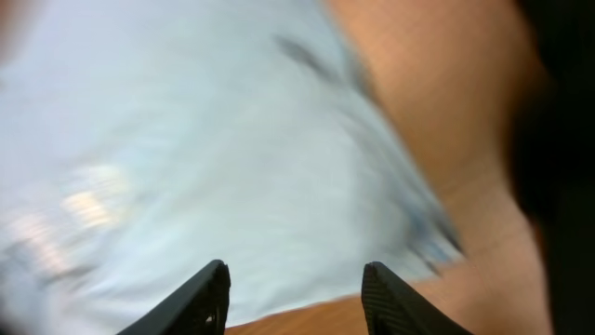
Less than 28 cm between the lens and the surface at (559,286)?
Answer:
yes
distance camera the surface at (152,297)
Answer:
around 32.7 cm
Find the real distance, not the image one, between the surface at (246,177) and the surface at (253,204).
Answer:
around 2.2 cm
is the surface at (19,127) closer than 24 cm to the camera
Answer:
no
